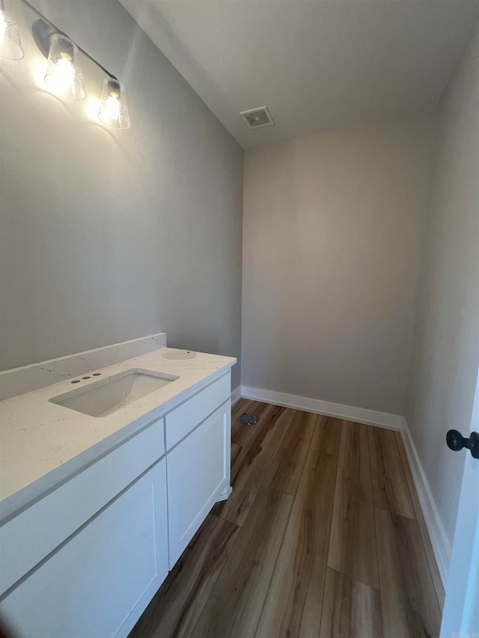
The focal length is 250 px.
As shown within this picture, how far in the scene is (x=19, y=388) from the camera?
93cm

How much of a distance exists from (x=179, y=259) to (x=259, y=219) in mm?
1196

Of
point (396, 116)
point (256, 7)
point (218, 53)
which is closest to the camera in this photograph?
point (256, 7)

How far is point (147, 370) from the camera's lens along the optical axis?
1.24 meters

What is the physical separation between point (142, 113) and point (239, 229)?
1337 mm

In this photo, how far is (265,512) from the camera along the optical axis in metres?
1.42

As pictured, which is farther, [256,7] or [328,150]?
[328,150]

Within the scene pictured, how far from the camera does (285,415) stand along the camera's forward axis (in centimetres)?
249

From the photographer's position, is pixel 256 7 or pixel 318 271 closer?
pixel 256 7

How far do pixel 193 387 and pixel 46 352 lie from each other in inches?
24.7

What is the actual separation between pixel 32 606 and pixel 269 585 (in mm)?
939

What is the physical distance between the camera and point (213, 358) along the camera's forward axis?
54.6 inches

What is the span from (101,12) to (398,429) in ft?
11.0

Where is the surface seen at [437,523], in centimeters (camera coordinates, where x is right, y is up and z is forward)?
(98, -102, 123)

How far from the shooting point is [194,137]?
5.98ft

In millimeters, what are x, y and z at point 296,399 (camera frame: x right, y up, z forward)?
(607, -857, 2629)

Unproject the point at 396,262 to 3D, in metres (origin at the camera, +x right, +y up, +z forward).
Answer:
(1.33, 0.48, 2.10)

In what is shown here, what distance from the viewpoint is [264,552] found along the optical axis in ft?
3.95

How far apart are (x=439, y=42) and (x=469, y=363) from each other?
1.77 metres

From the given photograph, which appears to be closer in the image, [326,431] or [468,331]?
[468,331]

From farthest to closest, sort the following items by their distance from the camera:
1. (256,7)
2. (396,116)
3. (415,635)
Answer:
(396,116), (256,7), (415,635)

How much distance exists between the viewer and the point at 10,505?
494mm

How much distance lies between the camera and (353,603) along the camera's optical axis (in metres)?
1.02
